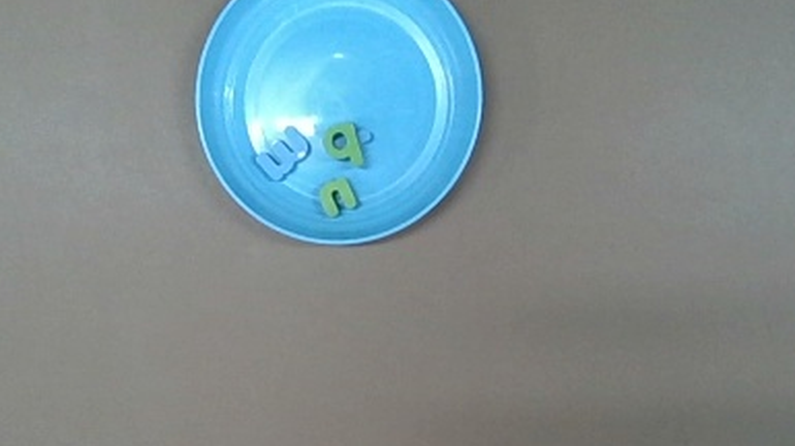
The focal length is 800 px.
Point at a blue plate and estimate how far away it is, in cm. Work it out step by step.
Position in the image: (337, 73)
Edge pixels: (197, 97), (482, 97)
Apparent size = 482 - 197 = 285 px
Physical size: about 19.9 cm
Depth = focal length * physical size / apparent size = 800 * 19.9 / 285 = 55.9 cm
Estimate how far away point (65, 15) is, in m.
0.579
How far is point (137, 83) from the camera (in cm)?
58.4
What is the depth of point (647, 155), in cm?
57.1
